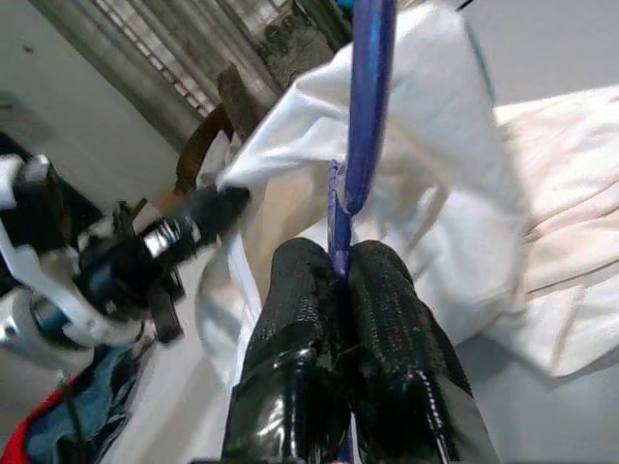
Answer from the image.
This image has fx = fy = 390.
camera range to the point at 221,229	0.237m
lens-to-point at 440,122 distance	0.185m
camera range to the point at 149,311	0.248m
